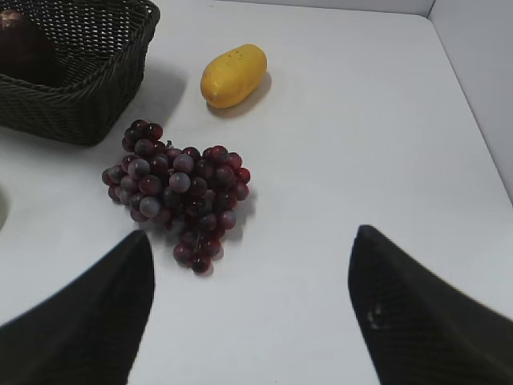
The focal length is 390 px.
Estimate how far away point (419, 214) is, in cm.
41.2
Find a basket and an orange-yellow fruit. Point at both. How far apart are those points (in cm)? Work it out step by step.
Basket: pixel (88, 112), depth ≈ 40.9 cm
Orange-yellow fruit: pixel (232, 76), depth ≈ 48.2 cm
Difference across the image ≈ 15.5 cm
Depth difference = 48.2 − 40.9 = 7.3 cm
Distance = √(difference across the image² + depth difference²) = √(15.5² + 7.3²) = 17.1 cm
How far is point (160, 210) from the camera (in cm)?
35.6
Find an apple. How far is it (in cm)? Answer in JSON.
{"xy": [25, 49], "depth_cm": 44.0}
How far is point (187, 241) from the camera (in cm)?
36.0
